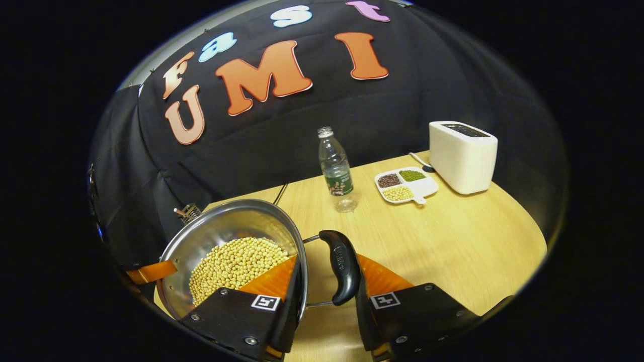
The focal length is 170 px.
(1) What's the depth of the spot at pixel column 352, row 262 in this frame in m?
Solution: ~0.099 m
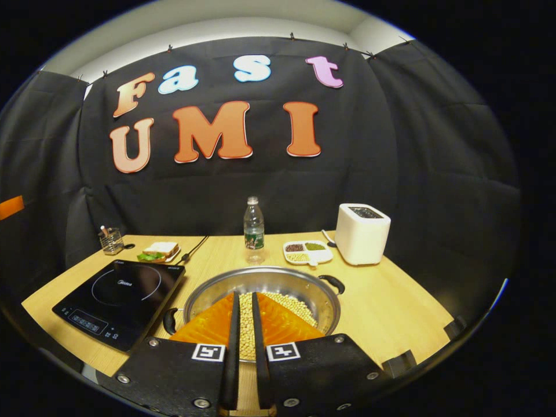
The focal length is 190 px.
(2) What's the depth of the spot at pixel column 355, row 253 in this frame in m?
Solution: ~0.502 m
